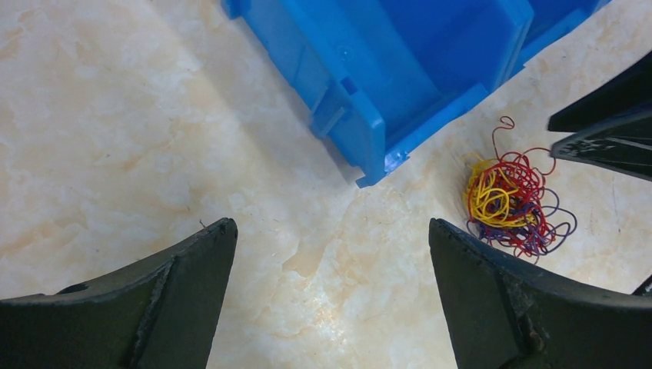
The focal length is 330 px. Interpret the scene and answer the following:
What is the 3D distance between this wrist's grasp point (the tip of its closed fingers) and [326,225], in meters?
0.16

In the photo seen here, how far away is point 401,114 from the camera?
33.3 centimetres

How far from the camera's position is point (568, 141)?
0.24 metres

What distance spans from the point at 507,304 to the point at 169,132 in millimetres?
284

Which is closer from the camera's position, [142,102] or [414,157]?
[142,102]

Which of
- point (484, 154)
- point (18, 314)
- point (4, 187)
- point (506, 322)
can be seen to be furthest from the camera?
point (484, 154)

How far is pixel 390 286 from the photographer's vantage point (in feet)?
1.03

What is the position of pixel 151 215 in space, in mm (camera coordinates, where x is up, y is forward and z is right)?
(-26, 275, -151)

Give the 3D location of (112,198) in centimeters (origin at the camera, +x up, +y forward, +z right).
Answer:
(-1.2, 27.0, -18.0)

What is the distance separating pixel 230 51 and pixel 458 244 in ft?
0.90

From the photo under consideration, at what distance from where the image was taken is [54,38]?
27.3 centimetres

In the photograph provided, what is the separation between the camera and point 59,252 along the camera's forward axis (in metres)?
0.26

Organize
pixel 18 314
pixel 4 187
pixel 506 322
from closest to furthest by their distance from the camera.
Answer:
pixel 18 314 < pixel 506 322 < pixel 4 187

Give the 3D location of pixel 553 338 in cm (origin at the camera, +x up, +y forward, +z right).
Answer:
(-3.0, 6.5, 4.4)

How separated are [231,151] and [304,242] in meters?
0.10

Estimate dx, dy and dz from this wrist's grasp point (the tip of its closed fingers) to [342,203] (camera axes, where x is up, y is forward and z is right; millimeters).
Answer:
(2, 164, 10)

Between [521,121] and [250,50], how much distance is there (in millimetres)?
299

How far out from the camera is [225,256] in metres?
0.14

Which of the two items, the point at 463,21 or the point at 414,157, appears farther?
the point at 414,157

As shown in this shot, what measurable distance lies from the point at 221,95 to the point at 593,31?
451mm

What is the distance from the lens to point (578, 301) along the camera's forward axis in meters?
0.06

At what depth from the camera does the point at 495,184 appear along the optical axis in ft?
1.04

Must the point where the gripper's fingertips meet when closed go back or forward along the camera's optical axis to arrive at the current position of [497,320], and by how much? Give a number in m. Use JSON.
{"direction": "back", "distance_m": 0.062}

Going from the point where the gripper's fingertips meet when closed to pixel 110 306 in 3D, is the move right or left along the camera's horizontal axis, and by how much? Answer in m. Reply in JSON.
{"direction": "left", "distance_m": 0.045}

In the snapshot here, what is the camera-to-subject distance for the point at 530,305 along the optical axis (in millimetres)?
73

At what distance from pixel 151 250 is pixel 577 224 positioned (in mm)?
436
